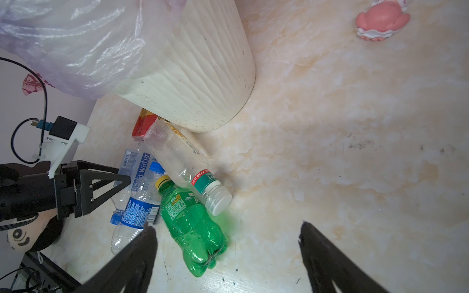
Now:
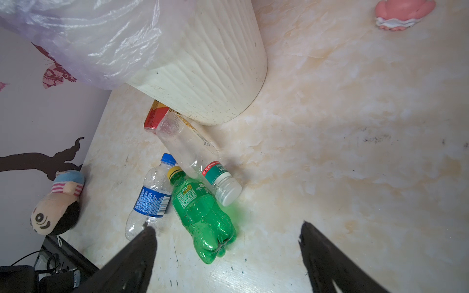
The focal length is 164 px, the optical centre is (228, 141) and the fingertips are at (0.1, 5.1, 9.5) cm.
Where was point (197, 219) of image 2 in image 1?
[186, 231]
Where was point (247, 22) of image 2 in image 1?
[234, 31]
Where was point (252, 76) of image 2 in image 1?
[241, 83]
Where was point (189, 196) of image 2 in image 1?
[178, 207]
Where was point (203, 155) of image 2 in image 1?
[192, 163]
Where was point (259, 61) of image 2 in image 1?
[247, 69]
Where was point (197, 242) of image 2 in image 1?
[187, 255]
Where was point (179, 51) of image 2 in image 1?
[164, 61]
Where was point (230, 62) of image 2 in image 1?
[217, 70]
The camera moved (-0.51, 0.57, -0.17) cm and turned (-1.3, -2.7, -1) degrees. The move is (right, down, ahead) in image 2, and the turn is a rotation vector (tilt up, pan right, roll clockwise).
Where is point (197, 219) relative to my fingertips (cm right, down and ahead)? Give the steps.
Same point in image 1: (186, 231)
Lens distortion: small
Corrected for the turn = (186, 231) rotated by (1.3, 2.7, 1) degrees = (193, 225)
Shift in y = 225 − 219 = 6 px, too small to triangulate
Depth by eye ≈ 24.0 cm
Right of the camera ≈ -4.6 cm
Down from the camera ≈ 10.7 cm
From the fingertips = (right, down, depth) − fingertips = (-4.6, 10.7, 24.0) − (0.1, 5.1, 9.5) = (-4.7, 5.6, 14.5) cm
If I closed now, would that point be between the fingertips? no
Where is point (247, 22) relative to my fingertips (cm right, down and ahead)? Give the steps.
Same point in image 1: (234, 31)
Lens distortion: small
Corrected for the turn = (234, 31) rotated by (1.3, 2.7, 1) degrees = (244, 25)
Shift in x = 244 − 247 = -3 px, too small to triangulate
Depth by eye ≈ 22.1 cm
Right of the camera ≈ 2.5 cm
Down from the camera ≈ -14.9 cm
From the fingertips = (right, down, depth) − fingertips = (2.5, -14.9, 22.1) − (0.1, 5.1, 9.5) = (2.4, -20.0, 12.6) cm
If I closed now, would that point be between the fingertips? no
